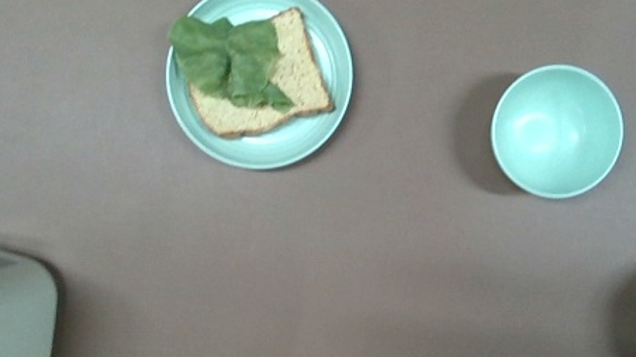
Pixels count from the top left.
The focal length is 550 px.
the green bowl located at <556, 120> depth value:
59.8 cm
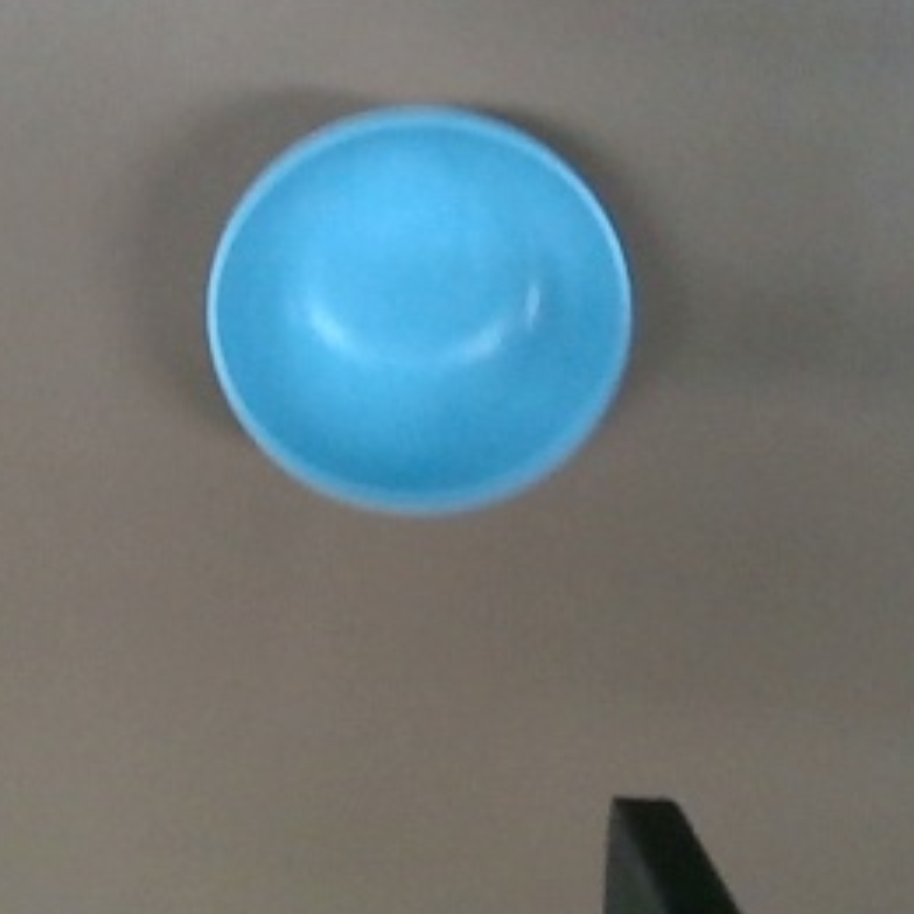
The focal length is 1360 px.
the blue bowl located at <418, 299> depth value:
47.8 cm
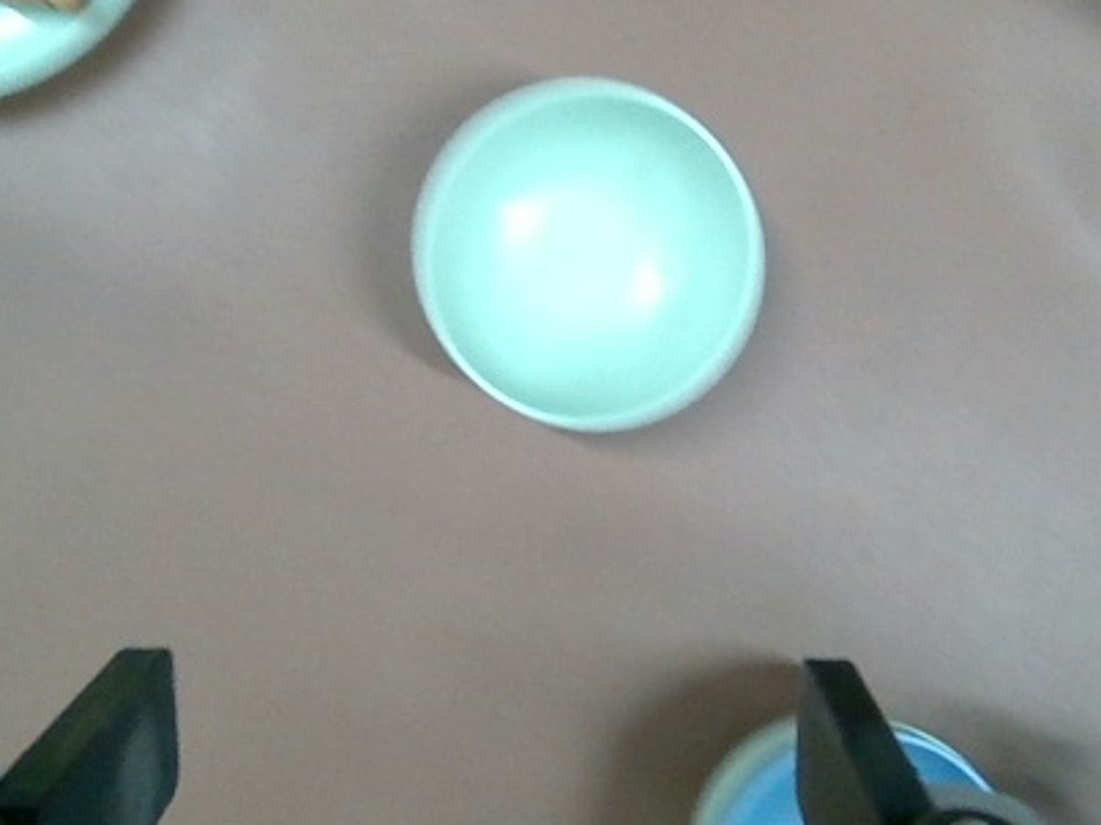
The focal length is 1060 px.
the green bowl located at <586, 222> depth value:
46.2 cm
